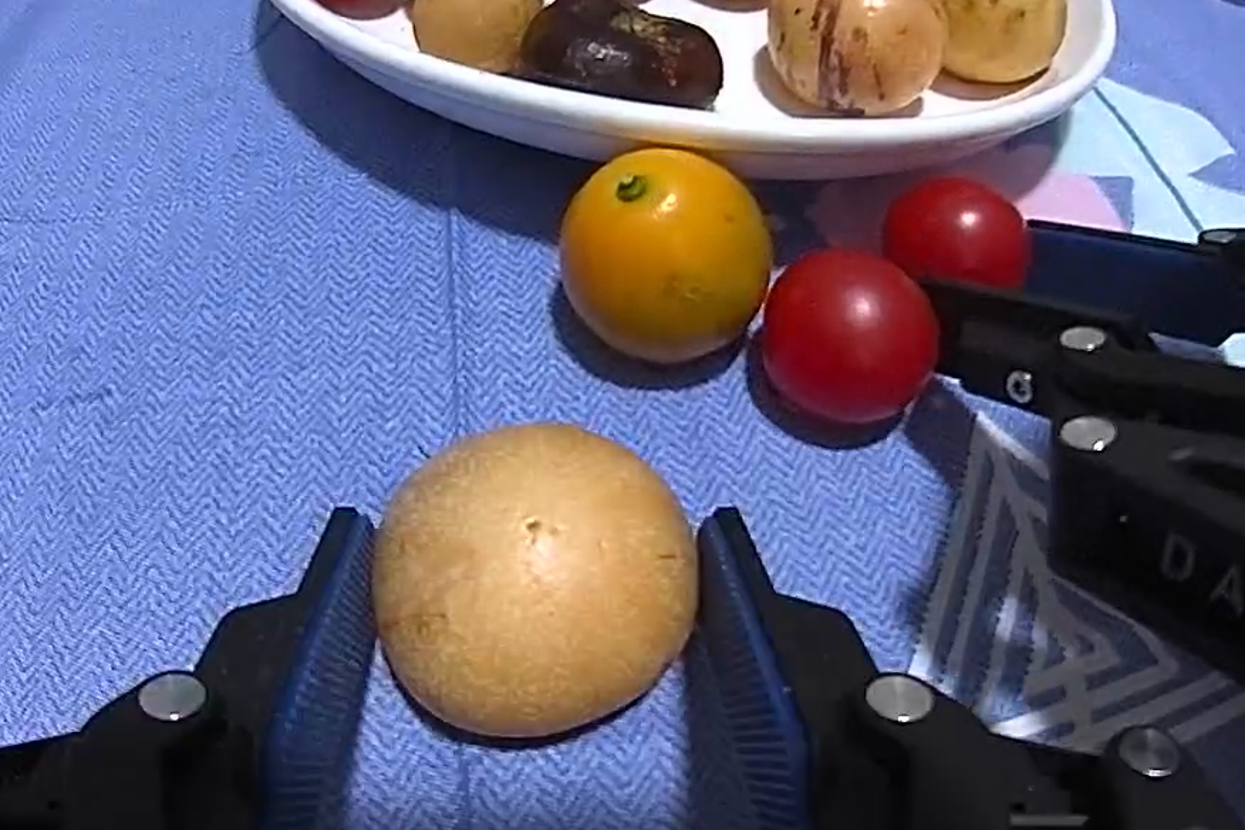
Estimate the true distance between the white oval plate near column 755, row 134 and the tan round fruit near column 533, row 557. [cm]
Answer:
~8.5 centimeters
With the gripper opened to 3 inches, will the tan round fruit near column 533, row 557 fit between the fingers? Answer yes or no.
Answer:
Yes
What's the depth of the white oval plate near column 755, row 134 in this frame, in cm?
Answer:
~14.9 centimeters
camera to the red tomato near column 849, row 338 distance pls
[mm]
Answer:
~139 millimeters
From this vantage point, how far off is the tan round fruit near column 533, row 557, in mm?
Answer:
~105 millimeters
